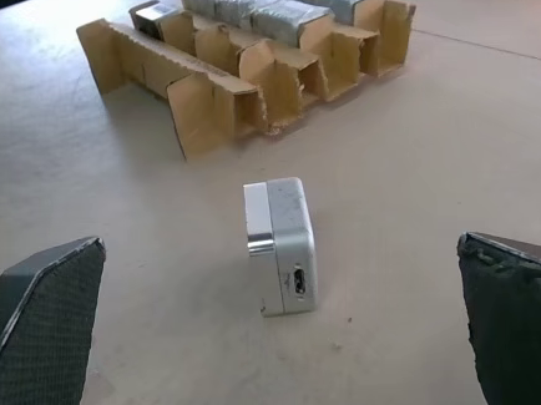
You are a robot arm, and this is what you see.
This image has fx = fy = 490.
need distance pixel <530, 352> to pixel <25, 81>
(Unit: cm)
Between pixel <530, 352> and pixel <25, 81>, the distance is 43.8 centimetres.
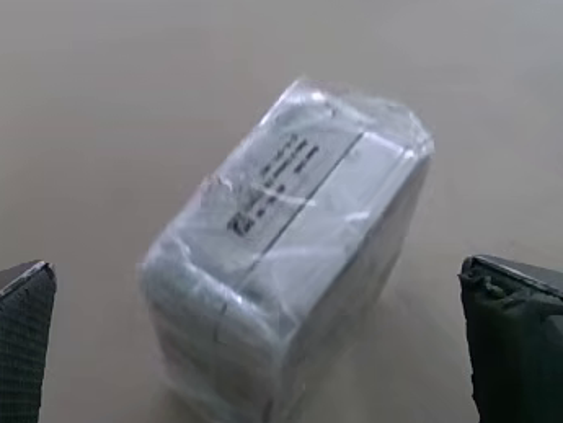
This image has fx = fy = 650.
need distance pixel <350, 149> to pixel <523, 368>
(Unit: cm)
Between pixel <350, 149> and pixel <523, 368>, the distance is 4.2 centimetres.
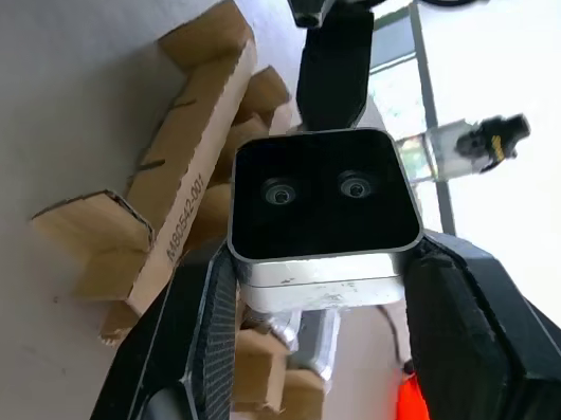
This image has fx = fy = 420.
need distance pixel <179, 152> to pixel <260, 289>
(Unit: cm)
Between pixel <179, 152> and pixel <260, 289>, the distance is 10.5 centimetres.
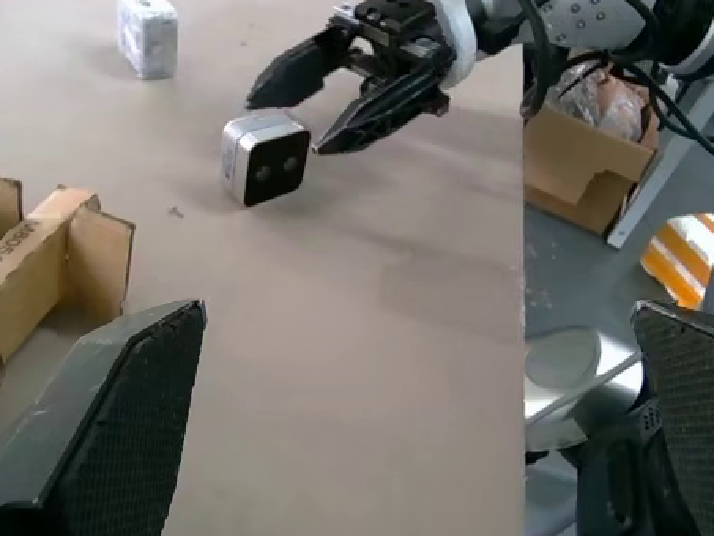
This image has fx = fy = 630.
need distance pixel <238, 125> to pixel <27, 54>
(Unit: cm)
Between pixel <238, 125> and pixel <27, 54>, the distance is 17.2 centimetres.
